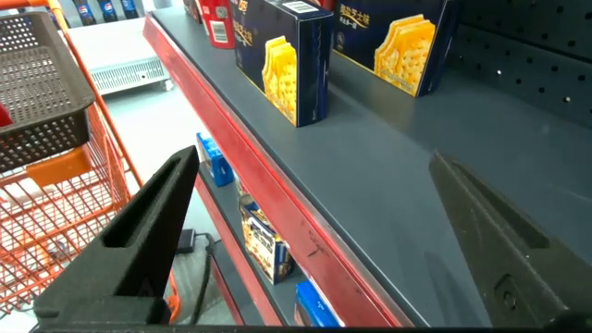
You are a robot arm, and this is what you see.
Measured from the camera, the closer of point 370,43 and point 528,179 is point 528,179.
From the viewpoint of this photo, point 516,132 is 0.279 meters away.
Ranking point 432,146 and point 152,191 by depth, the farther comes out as point 432,146.
